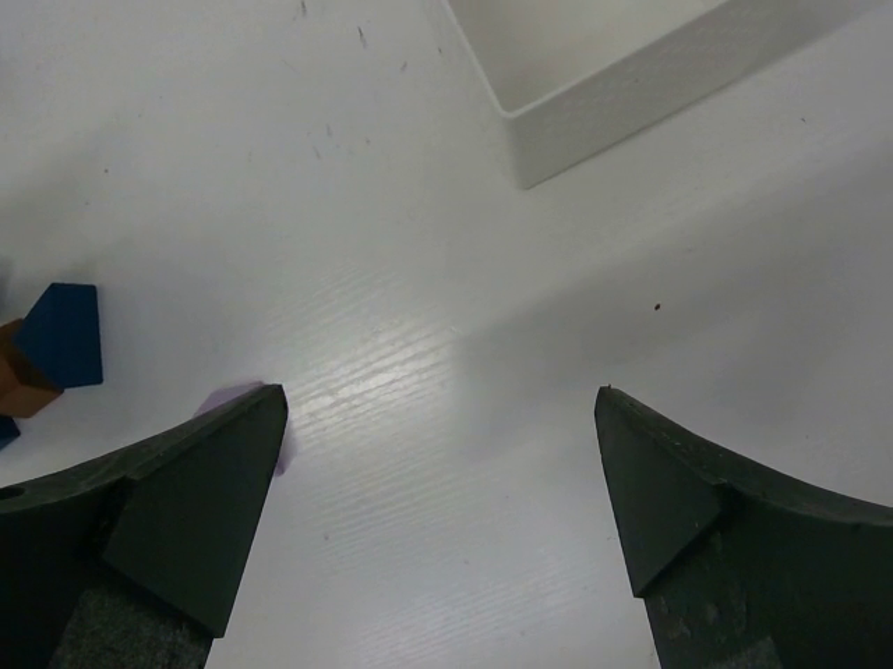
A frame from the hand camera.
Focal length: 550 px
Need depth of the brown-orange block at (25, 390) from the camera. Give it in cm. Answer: Estimated at 29.8 centimetres.
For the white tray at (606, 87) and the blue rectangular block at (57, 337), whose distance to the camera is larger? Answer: The blue rectangular block sits farther back.
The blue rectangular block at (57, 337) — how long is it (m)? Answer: Around 0.054 metres, longest side.
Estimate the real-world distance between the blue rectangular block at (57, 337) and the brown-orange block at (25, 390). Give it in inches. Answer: About 1.7 inches, straight-line.
